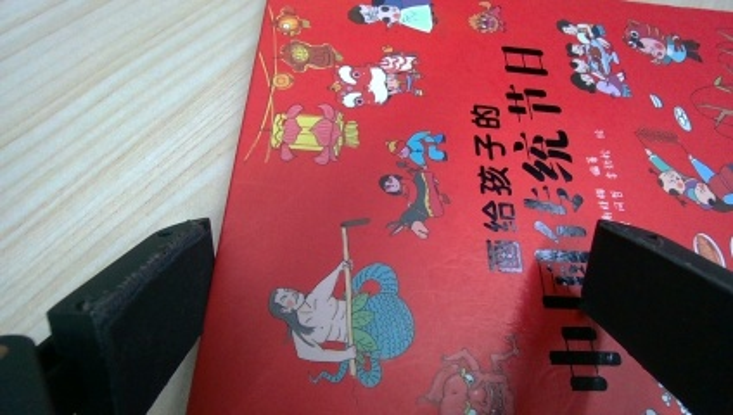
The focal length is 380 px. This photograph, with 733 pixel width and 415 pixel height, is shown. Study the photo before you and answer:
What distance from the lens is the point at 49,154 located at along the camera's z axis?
0.109m

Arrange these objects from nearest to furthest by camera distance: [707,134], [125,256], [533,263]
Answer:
[125,256] < [533,263] < [707,134]

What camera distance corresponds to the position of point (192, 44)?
0.433 ft

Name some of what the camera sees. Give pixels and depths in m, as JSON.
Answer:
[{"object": "red cover", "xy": [415, 189], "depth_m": 0.095}]

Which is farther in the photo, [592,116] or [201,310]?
[592,116]

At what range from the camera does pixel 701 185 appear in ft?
0.332

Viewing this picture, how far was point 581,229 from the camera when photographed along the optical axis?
93 millimetres

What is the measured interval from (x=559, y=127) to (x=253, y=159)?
0.085 meters

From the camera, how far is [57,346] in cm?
4.9

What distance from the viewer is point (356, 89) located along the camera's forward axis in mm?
107

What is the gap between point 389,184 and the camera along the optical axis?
0.311ft

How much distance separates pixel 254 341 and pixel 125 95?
0.094 meters

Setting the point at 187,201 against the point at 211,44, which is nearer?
the point at 187,201

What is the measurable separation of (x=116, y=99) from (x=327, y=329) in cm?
10.2

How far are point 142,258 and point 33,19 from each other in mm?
126

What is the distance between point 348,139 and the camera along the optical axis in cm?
10.0

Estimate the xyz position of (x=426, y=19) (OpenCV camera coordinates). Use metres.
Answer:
(0.020, -0.062, 0.123)

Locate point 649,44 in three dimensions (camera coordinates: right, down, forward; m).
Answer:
(0.098, -0.056, 0.127)
